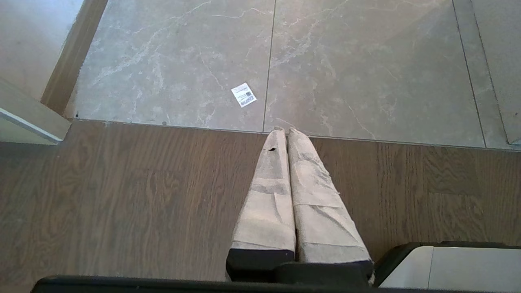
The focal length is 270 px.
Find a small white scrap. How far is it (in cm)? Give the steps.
Pixel: (244, 95)
Edge pixels: (238, 85), (249, 104)
Size in the image = sqrt((249 - 238)^2 + (104 - 85)^2) = 22 px
True size: about 6.9 cm
Distance from the camera = focal length * true size / size in the image = 270 * 6.9 / 22 = 84.7 cm
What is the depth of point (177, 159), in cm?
71.8
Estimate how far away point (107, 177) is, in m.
0.705
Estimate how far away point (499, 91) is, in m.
0.753
